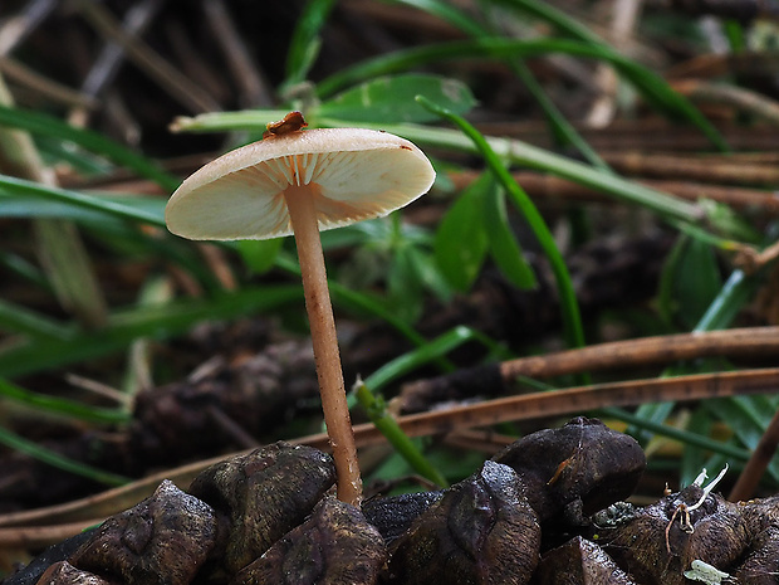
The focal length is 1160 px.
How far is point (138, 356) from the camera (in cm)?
17.8
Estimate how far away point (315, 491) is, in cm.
10.1
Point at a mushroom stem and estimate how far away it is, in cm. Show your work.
Position in the image: (324, 341)
Opposite edges: (297, 185), (354, 505)
Apparent span = √((354 - 297)² + (505 - 185)²) = 325 px
Actual span ≈ 3.3 cm
Distance from the camera = focal length × actual span / apparent span = 1160 × 3.3 / 325 = 11.8 cm
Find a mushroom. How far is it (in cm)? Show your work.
Position in the image: (300, 210)
Opposite edges: (289, 116), (349, 501)
Apparent span = √((349 - 289)² + (501 - 116)²) = 390 px
Actual span ≈ 4.0 cm
Distance from the camera = focal length × actual span / apparent span = 1160 × 4.0 / 390 = 11.9 cm
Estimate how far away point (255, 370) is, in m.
0.151
